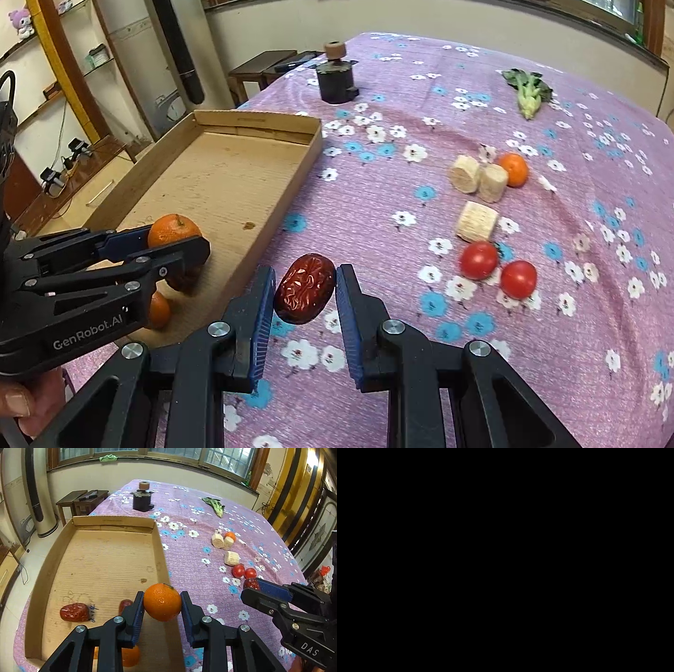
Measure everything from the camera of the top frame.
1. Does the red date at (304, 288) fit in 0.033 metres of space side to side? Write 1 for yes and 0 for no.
1
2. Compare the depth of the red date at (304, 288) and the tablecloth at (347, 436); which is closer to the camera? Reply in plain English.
The nearer to the camera, of the red date at (304, 288) and the tablecloth at (347, 436), is the red date.
